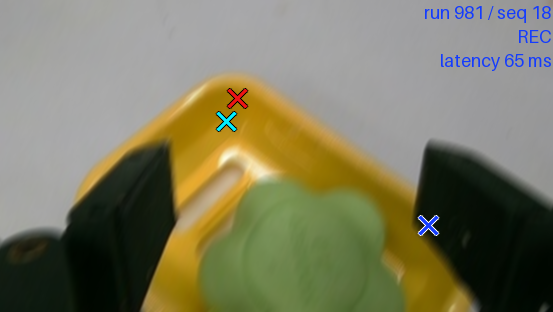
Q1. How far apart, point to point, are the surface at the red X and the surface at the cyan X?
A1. 1.3 centimetres

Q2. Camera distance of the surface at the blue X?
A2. 9.3 centimetres

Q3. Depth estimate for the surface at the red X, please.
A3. 16.7 centimetres

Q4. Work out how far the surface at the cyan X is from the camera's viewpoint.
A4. 17.3 centimetres

